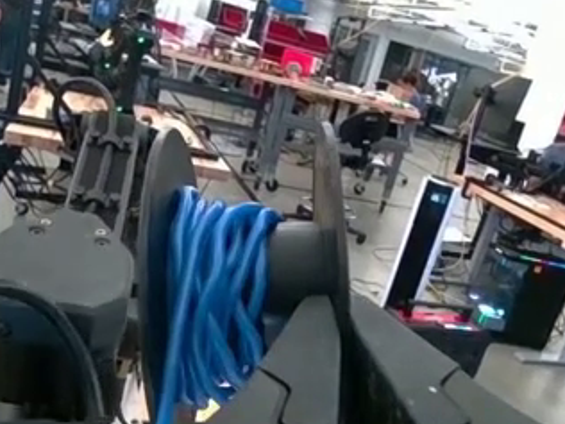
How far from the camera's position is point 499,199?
3.310 metres

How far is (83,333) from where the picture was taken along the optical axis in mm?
233

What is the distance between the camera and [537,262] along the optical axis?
306.0 cm

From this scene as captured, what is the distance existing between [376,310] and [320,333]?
14 mm

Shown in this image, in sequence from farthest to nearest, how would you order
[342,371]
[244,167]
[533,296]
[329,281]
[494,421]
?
[244,167]
[533,296]
[329,281]
[342,371]
[494,421]

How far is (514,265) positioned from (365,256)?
101.6 centimetres

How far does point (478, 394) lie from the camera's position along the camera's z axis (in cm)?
6.6

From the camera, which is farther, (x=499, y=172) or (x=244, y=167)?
(x=244, y=167)

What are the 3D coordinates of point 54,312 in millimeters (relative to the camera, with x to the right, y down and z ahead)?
(-90, 39, 224)

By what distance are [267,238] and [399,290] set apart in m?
2.595

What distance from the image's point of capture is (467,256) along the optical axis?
3.825 meters

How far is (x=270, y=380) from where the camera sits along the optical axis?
0.069 m

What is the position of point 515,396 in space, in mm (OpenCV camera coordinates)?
(1099, 867, 2675)

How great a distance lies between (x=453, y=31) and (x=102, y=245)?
17.391 feet

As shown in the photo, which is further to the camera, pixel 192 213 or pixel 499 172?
pixel 499 172

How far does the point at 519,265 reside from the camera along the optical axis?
3.124 m

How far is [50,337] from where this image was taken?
237 mm

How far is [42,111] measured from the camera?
2102 mm

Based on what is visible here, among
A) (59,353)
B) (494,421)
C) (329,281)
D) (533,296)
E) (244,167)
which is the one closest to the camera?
(494,421)

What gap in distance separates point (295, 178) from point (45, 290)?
4.875 m

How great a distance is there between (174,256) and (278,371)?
58mm

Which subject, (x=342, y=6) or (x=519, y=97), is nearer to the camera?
(x=519, y=97)

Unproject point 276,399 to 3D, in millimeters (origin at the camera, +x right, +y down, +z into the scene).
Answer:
(-1, 21, 64)
